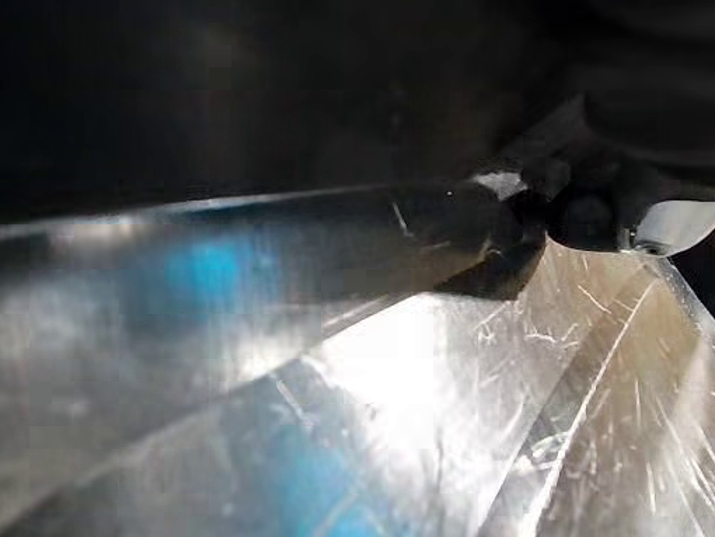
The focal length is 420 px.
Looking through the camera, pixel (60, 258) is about 6.5 cm away.
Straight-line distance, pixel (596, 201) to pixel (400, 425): 7.8 cm.
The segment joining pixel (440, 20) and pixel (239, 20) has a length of 2.9 cm.
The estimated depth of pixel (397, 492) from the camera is 8.2 cm.
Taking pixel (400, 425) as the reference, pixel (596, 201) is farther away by 2.2 cm.
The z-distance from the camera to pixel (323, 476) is 7.5 cm.
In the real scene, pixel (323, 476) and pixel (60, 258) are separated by 5.2 cm, point to point.
